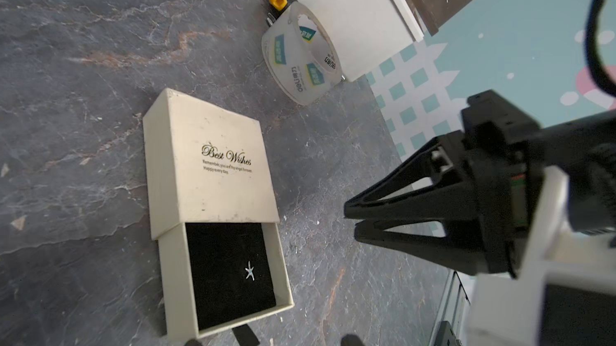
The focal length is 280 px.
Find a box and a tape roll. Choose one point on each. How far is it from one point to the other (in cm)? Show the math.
Box: pixel (213, 211), depth ≈ 16.0 cm
Tape roll: pixel (301, 58), depth ≈ 31.4 cm
Difference across the image ≈ 17.0 cm
Depth difference = 31.4 − 16.0 = 15.4 cm
Straight-line distance = √(difference across the image² + depth difference²) = √(17.0² + 15.4²) = 22.9 cm
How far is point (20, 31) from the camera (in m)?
0.151
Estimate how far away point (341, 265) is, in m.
0.304
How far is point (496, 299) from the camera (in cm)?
11.1
